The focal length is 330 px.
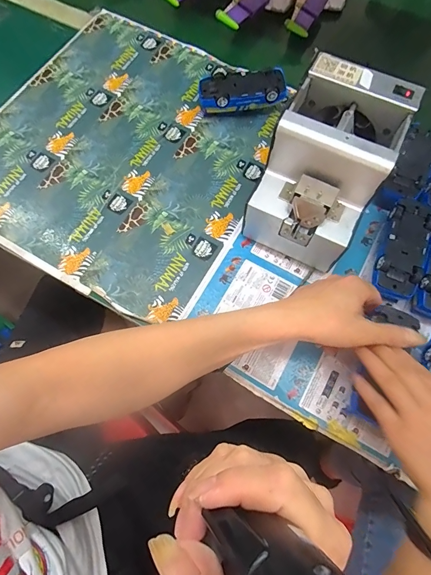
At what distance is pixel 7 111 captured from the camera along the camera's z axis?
0.526 meters

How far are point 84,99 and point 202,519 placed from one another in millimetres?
599

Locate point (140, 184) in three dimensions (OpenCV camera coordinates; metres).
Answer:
(-0.110, -0.151, 0.481)

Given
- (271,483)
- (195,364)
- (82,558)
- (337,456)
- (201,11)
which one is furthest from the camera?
(337,456)

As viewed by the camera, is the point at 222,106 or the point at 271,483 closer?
the point at 271,483

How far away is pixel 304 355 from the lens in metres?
0.403

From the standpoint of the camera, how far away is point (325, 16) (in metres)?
0.617

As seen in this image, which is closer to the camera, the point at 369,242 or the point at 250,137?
the point at 369,242

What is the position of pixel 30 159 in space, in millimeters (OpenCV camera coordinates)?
(-282, -195, 497)

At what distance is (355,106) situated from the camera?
36.2 centimetres

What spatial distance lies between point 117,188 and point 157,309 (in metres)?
0.196

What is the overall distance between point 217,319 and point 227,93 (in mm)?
360

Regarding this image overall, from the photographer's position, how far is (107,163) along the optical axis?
1.623ft

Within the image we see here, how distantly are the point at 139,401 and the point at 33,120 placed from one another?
475 mm

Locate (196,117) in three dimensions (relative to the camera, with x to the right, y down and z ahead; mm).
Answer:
(-31, -270, 521)

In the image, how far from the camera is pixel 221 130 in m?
0.514

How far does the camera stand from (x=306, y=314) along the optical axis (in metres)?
0.313

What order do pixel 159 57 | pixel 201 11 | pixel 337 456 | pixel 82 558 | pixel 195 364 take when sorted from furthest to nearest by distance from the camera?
pixel 337 456, pixel 201 11, pixel 159 57, pixel 82 558, pixel 195 364

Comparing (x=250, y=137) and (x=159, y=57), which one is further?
(x=159, y=57)

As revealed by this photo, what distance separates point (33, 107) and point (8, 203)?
0.178 meters

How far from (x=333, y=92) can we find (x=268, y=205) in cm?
14.1

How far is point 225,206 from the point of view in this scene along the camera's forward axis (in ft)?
1.546

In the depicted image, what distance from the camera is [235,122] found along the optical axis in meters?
0.522
